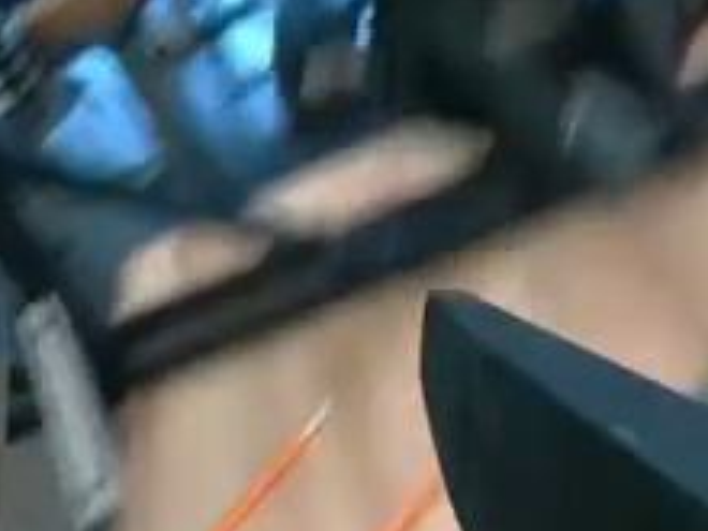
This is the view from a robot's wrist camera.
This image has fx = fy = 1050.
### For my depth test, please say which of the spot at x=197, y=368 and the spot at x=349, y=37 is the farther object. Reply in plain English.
Of the spot at x=197, y=368 and the spot at x=349, y=37, the camera is farther from the spot at x=197, y=368.

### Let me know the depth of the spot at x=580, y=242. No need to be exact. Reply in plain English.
The distance between the lens and the spot at x=580, y=242 is 76 cm.

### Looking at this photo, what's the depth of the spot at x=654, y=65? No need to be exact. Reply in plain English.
In camera coordinates, the spot at x=654, y=65 has a depth of 40 cm.

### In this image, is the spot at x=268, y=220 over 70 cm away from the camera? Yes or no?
yes

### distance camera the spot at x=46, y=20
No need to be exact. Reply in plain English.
The z-distance from the camera to the spot at x=46, y=20 is 180 cm.

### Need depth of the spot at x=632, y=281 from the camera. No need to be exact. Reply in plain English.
From the lens, the spot at x=632, y=281 is about 71 cm away.

